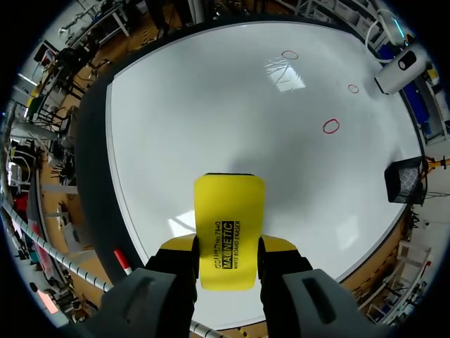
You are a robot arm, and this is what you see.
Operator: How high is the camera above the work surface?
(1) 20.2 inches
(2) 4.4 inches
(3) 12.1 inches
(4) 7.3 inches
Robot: 4
